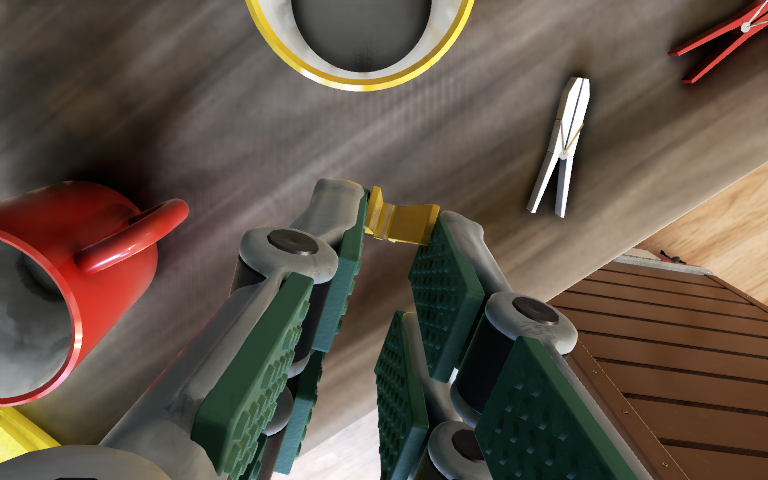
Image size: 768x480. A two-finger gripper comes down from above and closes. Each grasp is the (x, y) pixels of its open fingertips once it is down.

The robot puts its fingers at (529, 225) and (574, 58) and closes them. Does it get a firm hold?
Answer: Yes

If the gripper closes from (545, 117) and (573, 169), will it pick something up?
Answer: No

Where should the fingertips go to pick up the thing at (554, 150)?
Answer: [[527, 141], [589, 152]]

